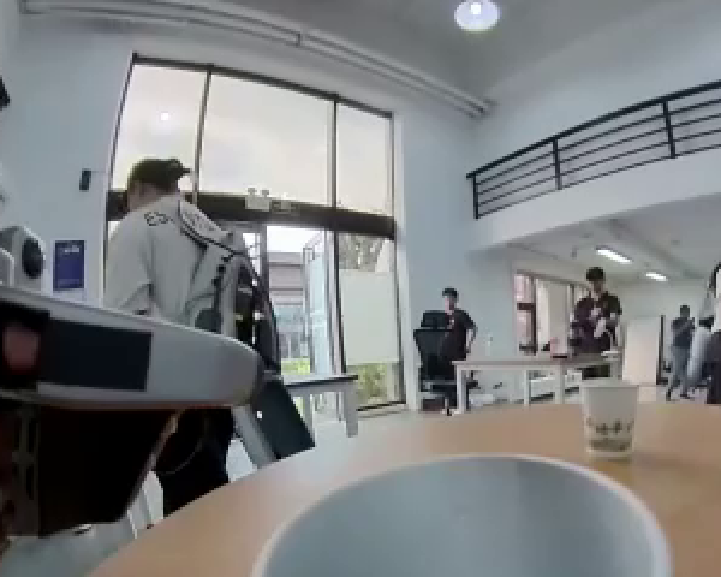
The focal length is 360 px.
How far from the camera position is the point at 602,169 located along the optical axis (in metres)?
3.768

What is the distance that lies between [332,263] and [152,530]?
14.870ft

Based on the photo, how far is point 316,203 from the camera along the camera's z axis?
15.963ft

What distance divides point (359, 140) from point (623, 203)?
3496mm

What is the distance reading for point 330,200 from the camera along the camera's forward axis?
493.3 centimetres

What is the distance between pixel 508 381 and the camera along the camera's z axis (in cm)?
463.1

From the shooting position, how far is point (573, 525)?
69 millimetres

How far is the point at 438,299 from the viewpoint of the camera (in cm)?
500.5

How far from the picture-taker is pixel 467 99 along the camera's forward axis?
5.423 meters

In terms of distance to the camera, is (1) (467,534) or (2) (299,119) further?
(2) (299,119)

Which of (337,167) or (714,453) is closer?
(714,453)

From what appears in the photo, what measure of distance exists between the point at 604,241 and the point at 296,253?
427.7 centimetres

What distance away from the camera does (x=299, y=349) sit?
15.251ft

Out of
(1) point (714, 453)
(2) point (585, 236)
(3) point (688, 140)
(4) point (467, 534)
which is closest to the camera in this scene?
(4) point (467, 534)

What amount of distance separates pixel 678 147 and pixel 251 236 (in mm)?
4787

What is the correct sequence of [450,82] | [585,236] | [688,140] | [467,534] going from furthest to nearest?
[450,82], [585,236], [688,140], [467,534]

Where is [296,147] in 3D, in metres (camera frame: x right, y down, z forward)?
(-0.839, -1.789, 4.876)

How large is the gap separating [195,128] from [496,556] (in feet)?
16.915

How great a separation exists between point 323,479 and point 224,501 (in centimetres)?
11.2

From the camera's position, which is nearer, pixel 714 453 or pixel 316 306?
pixel 714 453

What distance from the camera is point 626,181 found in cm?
342.9

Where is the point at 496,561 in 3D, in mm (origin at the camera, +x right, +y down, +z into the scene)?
(36, 78, 79)

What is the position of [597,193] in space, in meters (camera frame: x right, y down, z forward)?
(2.650, -1.277, 3.762)
